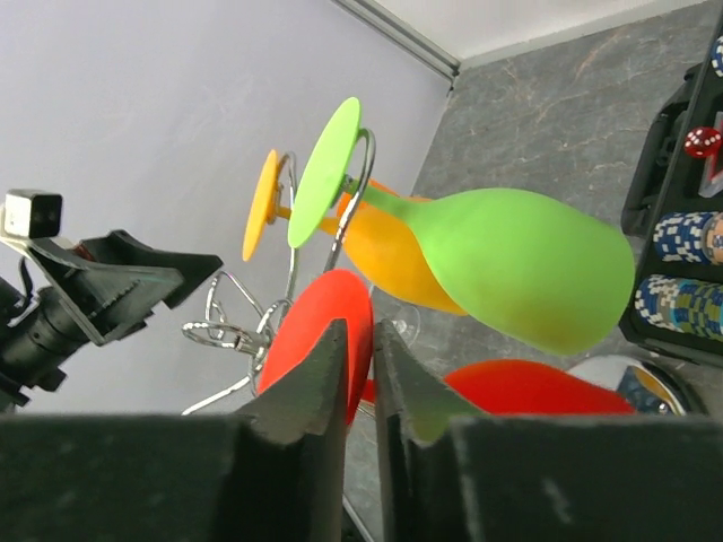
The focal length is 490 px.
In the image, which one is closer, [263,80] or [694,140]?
[694,140]

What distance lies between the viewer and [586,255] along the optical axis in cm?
24.3

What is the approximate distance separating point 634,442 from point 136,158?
2.640 ft

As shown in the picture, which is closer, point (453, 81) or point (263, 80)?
point (263, 80)

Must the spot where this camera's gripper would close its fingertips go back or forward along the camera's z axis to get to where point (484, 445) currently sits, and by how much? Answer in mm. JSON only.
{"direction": "back", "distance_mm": 116}

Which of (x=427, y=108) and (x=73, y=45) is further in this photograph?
(x=427, y=108)

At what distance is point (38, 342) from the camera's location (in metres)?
0.44

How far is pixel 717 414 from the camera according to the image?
355 millimetres

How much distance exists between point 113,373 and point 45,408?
0.11 meters

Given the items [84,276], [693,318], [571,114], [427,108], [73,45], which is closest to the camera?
[693,318]

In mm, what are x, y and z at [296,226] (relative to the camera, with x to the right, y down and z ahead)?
(-32, -22, 240)

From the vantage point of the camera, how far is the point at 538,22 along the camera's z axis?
672 mm

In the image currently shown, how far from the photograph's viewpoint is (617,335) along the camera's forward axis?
442 millimetres

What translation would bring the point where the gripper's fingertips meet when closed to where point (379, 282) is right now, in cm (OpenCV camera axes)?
(1.3, -0.9, 19.8)

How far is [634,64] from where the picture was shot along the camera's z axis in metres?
0.53

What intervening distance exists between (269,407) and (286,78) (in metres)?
0.80

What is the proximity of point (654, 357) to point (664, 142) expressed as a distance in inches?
7.18

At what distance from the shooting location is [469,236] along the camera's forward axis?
0.782 feet

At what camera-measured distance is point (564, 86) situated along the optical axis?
24.09 inches

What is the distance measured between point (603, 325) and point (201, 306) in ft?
2.27

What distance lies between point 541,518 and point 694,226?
0.39 metres

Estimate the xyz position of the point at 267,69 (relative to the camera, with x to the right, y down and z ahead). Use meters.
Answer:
(-0.151, -0.323, 0.782)

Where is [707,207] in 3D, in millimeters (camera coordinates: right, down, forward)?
(260, -48, 361)

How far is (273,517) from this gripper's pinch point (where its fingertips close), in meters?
0.11

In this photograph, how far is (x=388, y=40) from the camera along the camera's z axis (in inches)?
33.64

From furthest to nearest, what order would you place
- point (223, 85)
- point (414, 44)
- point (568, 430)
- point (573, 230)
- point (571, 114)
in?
point (414, 44)
point (223, 85)
point (571, 114)
point (573, 230)
point (568, 430)

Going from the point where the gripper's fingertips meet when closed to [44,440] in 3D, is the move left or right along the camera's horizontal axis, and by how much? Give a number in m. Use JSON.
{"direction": "left", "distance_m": 0.022}
